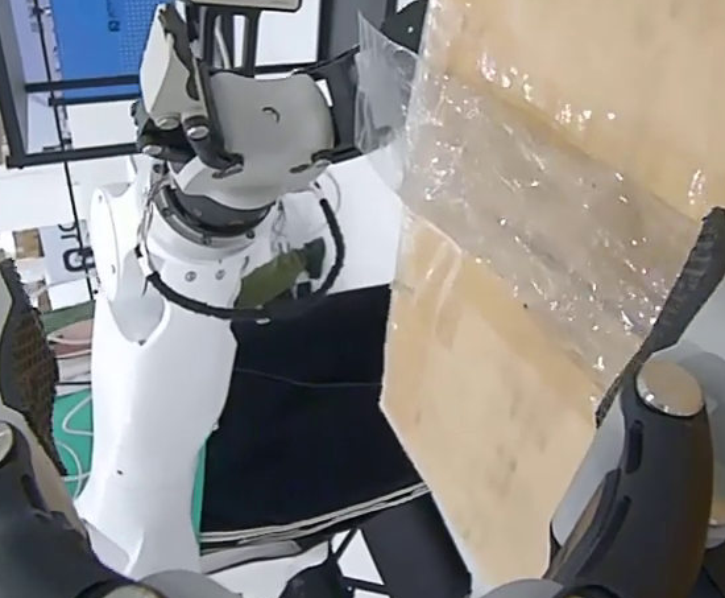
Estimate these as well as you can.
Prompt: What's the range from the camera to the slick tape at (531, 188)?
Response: 14.3 centimetres

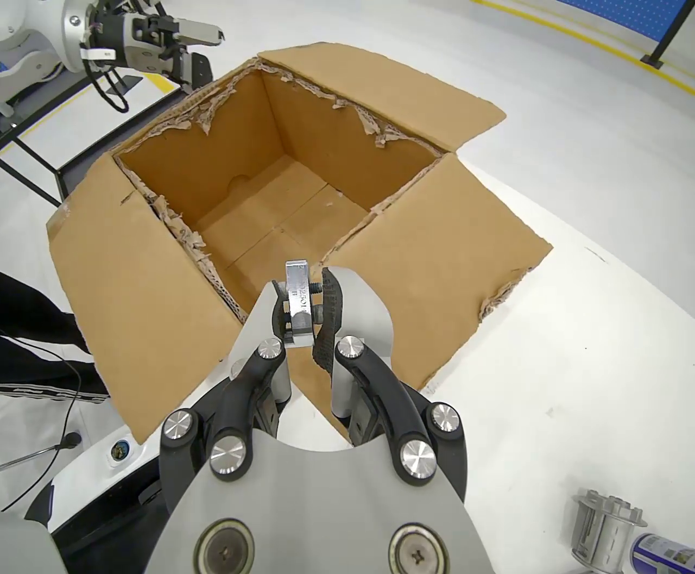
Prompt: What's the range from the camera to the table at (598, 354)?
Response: 29.0 centimetres

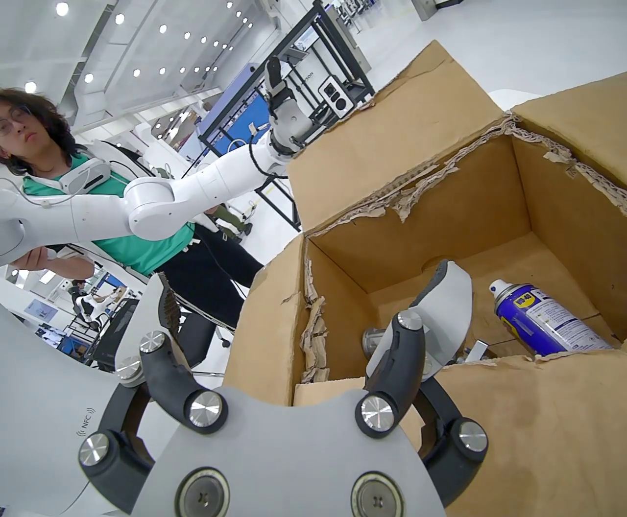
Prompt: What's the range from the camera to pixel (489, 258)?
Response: 28.1 centimetres

